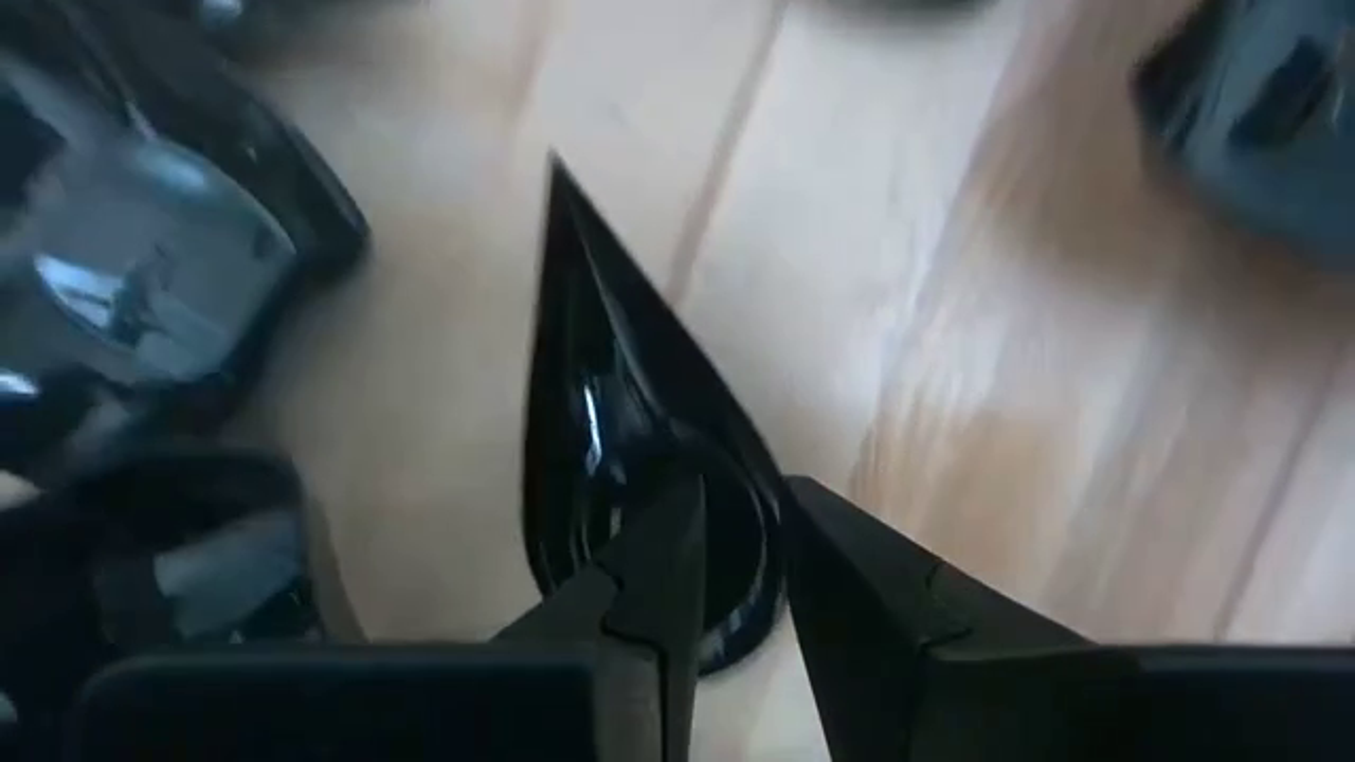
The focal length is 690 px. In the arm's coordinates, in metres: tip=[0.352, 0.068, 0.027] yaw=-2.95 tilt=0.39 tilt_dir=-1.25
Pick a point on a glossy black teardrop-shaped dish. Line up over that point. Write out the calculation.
Glossy black teardrop-shaped dish: at (638, 420)
Going straight down, the gripper lands at: (740, 485)
Gap right in the image ≈ -0.018 m
Gap up in the image ≈ 0.012 m
Image right, in the arm's axes = (cos(yaw), sin(yaw)) = (cos(-2.95), sin(-2.95)) = (-0.982, -0.190)
Image up, in the arm's axes = (-sin(yaw), cos(yaw)) = (0.190, -0.982)
Move = gap right * image right + gap up * image up = -0.018 * (-0.982, -0.190) + 0.012 * (0.190, -0.982) = (0.020, -0.008) m
Target = tip + move = (0.352, 0.068) + (0.020, -0.008) = (0.372, 0.060) m
Distance to move = sqrt(0.020^2 + (-0.008)^2) = 0.022 m
Lined up before the move (within 0.02 m)? 0.022 >= 0.02, so no
